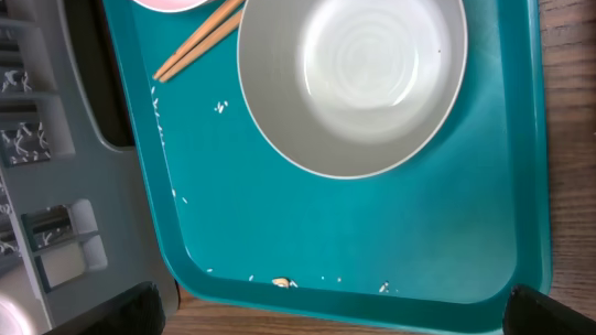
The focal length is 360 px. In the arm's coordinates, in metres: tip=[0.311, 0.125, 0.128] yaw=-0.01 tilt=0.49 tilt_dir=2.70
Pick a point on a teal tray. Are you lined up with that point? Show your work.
Teal tray: at (434, 228)
Spot straight below the gripper: (430, 185)
Error right in the image ≈ 0.004 m
Error up in the image ≈ -0.026 m
Image right, in the arm's axes = (cos(yaw), sin(yaw)) = (cos(-0.01), sin(-0.01)) = (1.000, -0.010)
Image up, in the arm's axes = (-sin(yaw), cos(yaw)) = (0.010, 1.000)
Move = error right × image right + error up × image up = 0.004 × (1.000, -0.010) + (-0.026) × (0.010, 1.000) = (0.004, -0.026) m
Goal = tip + move = (0.311, 0.125) + (0.004, -0.026) = (0.315, 0.099) m
Distance to move = √(0.004² + (-0.026)²) = 0.026 m
Lined up (within 0.02 m)? 0.026 ≥ 0.02, so no
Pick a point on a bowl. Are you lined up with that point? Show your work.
Bowl: at (353, 41)
Spot straight below the gripper: (430, 185)
Error right in the image ≈ -0.051 m
Error up in the image ≈ 0.083 m
Image right, in the arm's axes = (cos(yaw), sin(yaw)) = (cos(-0.01), sin(-0.01)) = (1.000, -0.010)
Image up, in the arm's axes = (-sin(yaw), cos(yaw)) = (0.010, 1.000)
Move = error right × image right + error up × image up = -0.051 × (1.000, -0.010) + 0.083 × (0.010, 1.000) = (-0.050, 0.084) m
Goal = tip + move = (0.311, 0.125) + (-0.050, 0.084) = (0.261, 0.209) m
Distance to move = √((-0.050)² + 0.084²) = 0.098 m
Lined up (within 0.02 m)? 0.098 ≥ 0.02, so no
